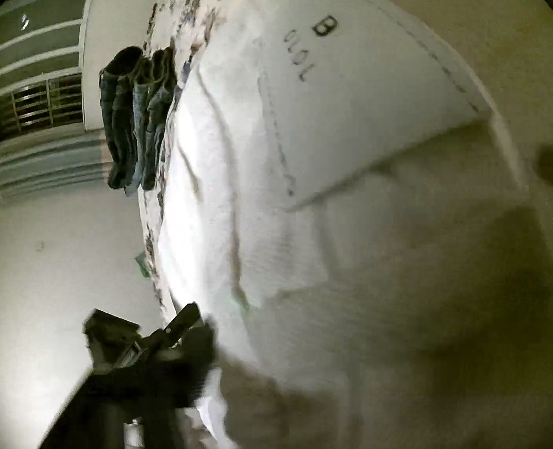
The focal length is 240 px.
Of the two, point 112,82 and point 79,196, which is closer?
point 112,82

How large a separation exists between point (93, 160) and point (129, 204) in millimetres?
598

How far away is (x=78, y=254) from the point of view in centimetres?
165.5

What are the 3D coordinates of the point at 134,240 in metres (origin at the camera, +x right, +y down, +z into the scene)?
(-1.343, 0.127, 1.993)

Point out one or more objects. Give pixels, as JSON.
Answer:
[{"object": "pants", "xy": [277, 155]}]

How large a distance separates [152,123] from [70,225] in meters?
2.108

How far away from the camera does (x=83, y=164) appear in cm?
168.5

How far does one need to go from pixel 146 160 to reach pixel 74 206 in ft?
6.756

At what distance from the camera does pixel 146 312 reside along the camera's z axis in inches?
71.66

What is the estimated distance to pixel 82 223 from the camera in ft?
5.809

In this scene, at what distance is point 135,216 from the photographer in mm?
2078

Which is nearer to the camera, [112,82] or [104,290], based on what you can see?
[112,82]

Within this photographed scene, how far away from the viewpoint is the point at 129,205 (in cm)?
208.6

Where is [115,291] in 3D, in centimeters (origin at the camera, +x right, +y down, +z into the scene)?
(-143.5, 57.0, 173.7)

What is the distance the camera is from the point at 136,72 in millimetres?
370

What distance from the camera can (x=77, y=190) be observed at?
6.000 ft

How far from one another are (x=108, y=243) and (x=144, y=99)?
77.64 inches
